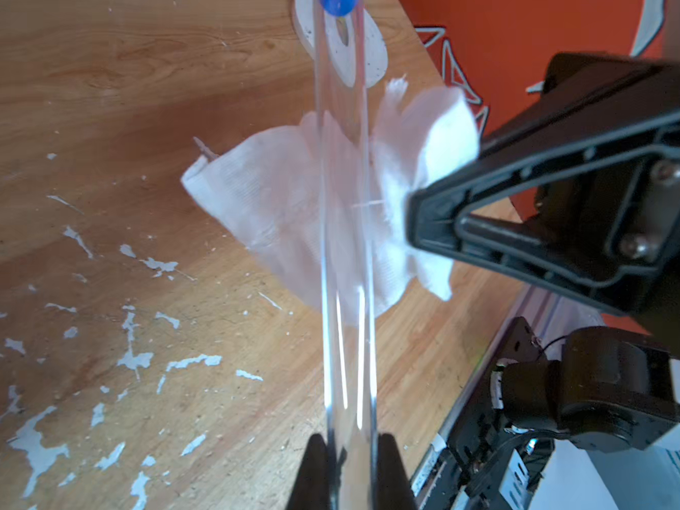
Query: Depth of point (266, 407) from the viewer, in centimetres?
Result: The camera is 23.6 centimetres from point (266, 407).
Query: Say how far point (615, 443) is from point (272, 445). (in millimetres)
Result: That's roughly 279 millimetres.
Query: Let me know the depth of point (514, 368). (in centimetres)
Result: That's 35.5 centimetres.
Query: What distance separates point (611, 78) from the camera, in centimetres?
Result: 10.0 centimetres or so.
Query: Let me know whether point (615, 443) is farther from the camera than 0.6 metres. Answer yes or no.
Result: no
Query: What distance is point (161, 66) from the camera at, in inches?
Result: Around 10.6 inches.
